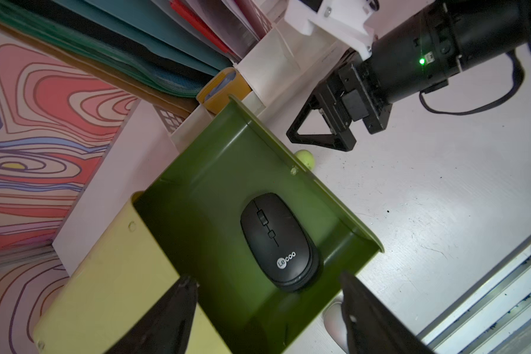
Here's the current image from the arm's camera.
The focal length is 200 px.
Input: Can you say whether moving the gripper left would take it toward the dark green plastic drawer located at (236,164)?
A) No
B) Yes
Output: B
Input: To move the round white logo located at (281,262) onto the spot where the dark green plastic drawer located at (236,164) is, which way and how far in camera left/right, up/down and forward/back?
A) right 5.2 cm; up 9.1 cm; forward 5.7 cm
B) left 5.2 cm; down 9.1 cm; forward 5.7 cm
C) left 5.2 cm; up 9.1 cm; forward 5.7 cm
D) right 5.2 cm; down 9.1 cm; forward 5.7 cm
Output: C
